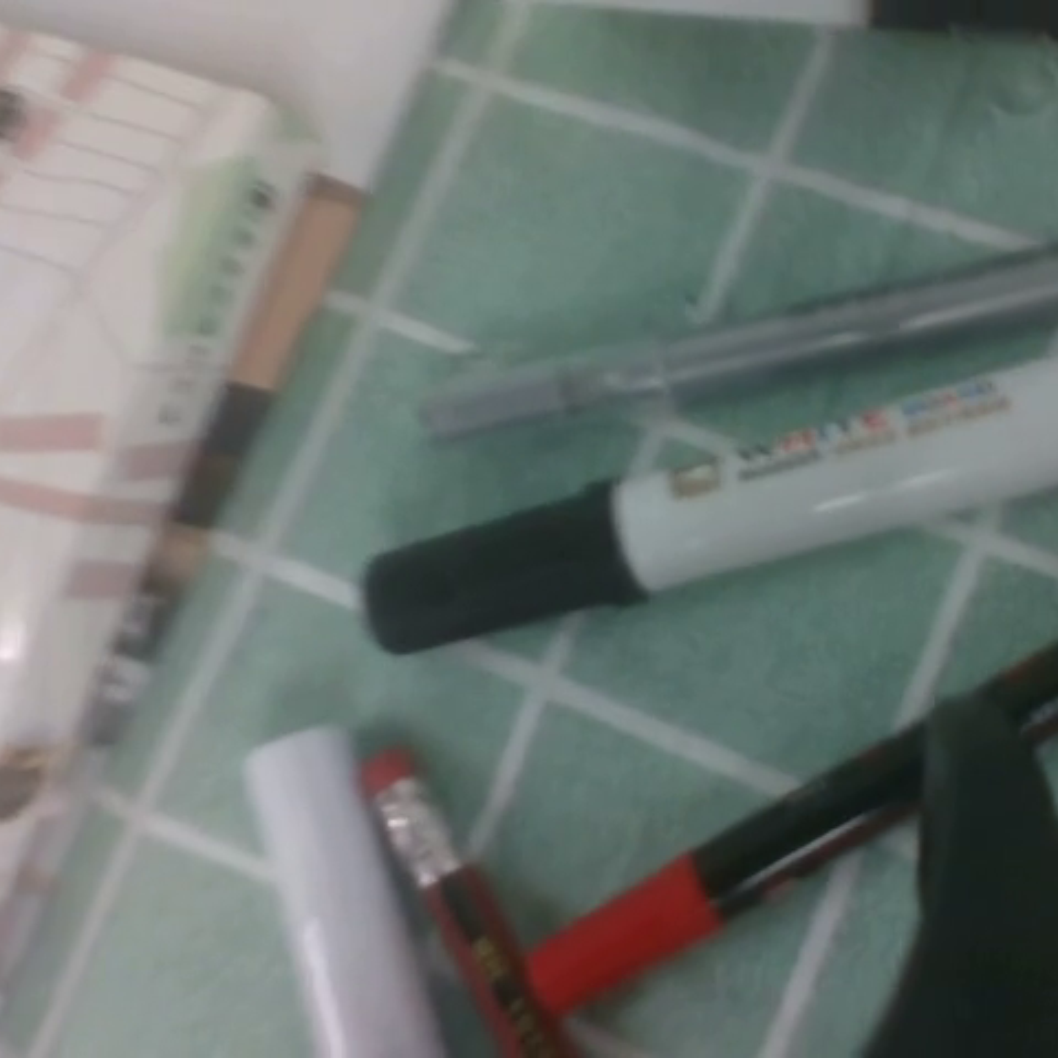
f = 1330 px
- Is the white tube at x=351, y=948 sitting left or right of the black cap at x=538, y=563 in the photo?
- Left
- When the black cap at x=538, y=563 is moved to the white tube at x=351, y=948, is the motion up or down in the image?
- Down
- is a 3 centimeters opening between the fingers wide enough for the black cap at x=538, y=563?
- Yes
